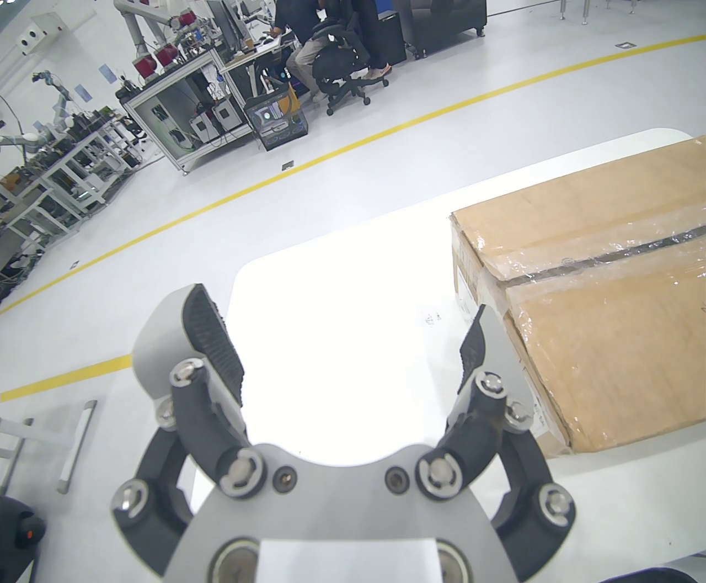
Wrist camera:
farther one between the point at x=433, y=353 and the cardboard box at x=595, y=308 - the point at x=433, y=353
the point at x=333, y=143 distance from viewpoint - 223 centimetres
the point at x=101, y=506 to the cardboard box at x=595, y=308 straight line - 178 centimetres
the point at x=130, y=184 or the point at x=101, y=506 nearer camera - the point at x=101, y=506
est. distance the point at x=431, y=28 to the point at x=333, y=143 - 185 centimetres
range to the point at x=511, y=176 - 51 centimetres
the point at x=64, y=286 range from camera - 244 centimetres
